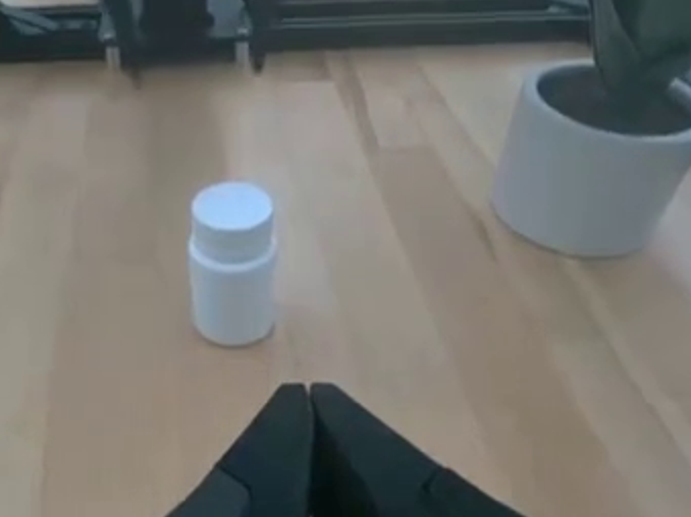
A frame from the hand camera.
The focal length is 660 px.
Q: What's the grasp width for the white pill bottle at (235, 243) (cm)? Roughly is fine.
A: about 4cm
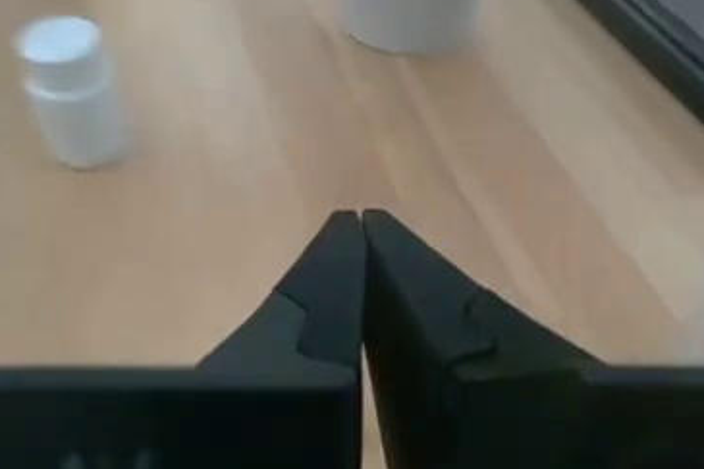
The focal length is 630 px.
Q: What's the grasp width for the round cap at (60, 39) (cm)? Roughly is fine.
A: about 4cm
